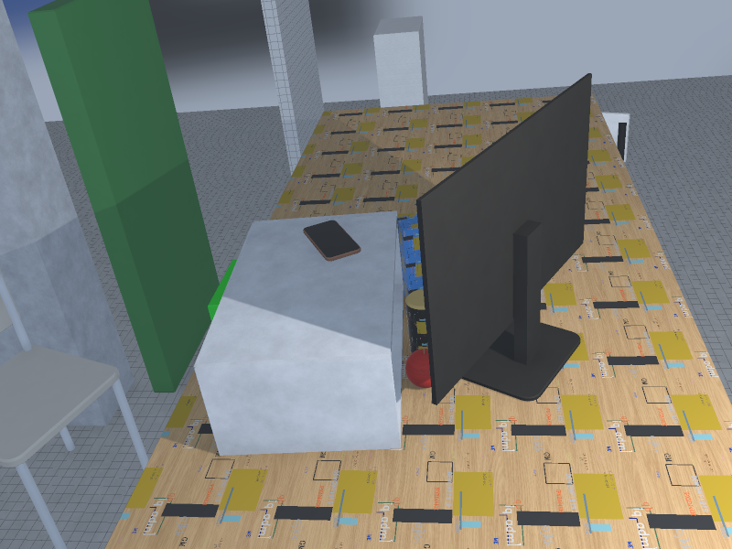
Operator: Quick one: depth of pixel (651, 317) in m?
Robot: Around 1.45 m
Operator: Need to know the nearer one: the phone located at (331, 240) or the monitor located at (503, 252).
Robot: The monitor
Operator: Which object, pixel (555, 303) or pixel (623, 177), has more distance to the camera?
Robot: Pixel (623, 177)
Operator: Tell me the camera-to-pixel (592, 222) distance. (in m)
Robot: Around 1.80 m
